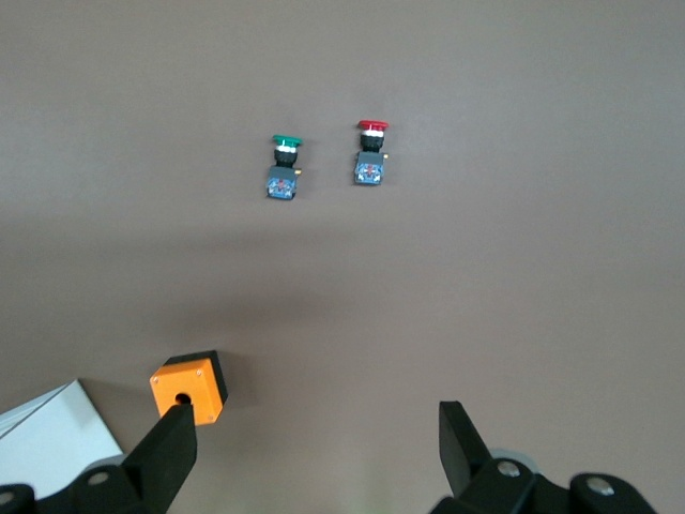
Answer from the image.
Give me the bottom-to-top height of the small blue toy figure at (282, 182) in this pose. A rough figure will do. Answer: 1 inch
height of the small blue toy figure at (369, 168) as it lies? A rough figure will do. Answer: 1 inch
